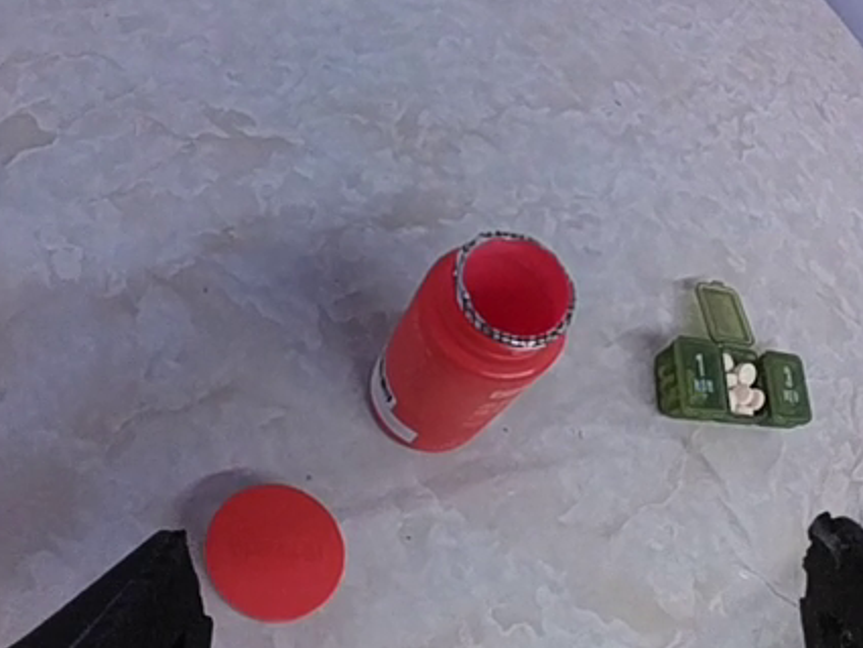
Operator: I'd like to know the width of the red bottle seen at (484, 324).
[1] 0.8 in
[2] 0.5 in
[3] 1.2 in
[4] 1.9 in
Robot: [4]
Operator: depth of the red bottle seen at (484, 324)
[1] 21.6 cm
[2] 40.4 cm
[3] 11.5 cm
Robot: [1]
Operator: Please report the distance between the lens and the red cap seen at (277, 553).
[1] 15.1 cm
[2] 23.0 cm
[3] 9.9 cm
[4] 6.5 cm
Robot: [2]
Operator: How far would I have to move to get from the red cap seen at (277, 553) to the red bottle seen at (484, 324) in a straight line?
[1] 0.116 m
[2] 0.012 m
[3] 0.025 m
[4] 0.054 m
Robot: [1]
